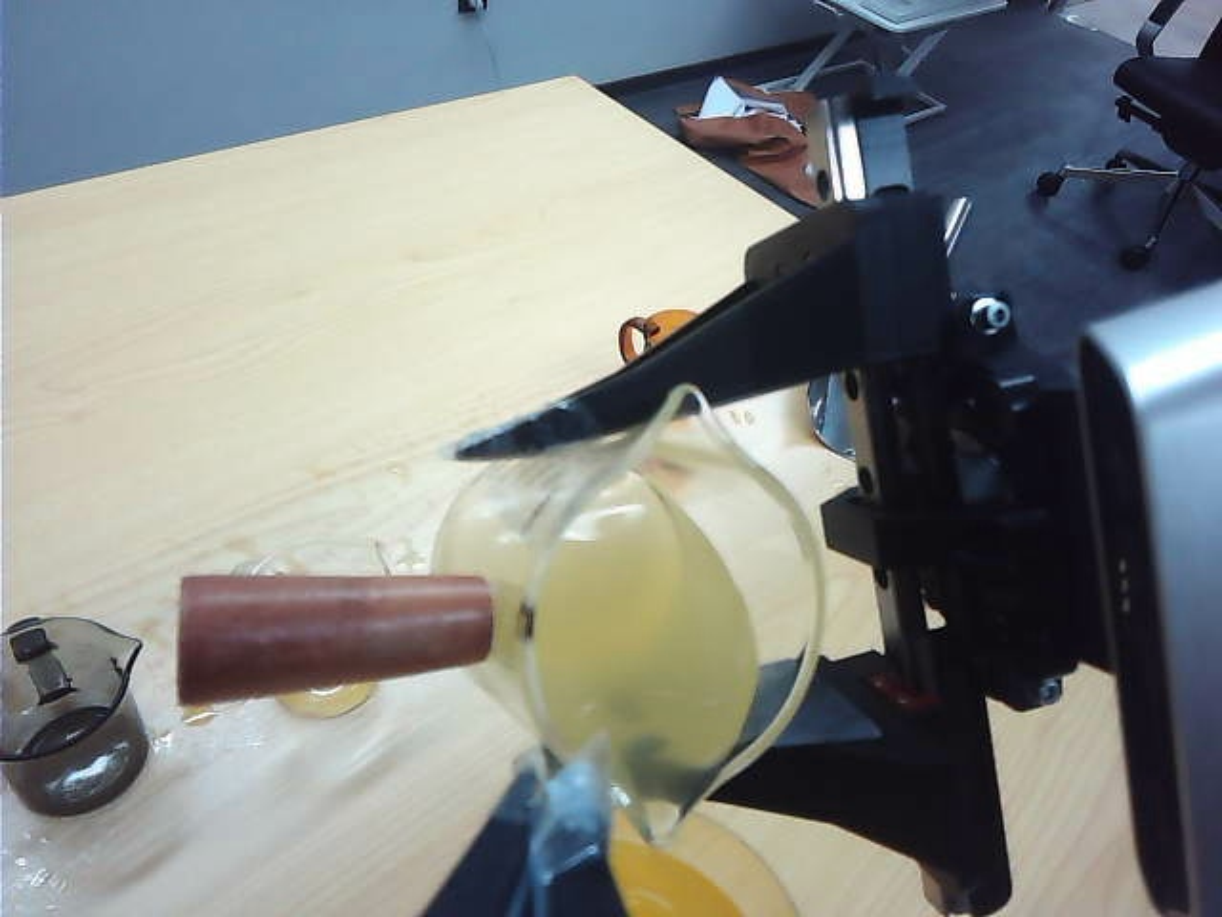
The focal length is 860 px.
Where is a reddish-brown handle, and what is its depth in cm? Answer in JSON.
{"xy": [256, 635], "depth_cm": 12.4}
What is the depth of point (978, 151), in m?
2.884
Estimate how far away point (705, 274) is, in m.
0.715
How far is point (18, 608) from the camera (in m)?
0.404
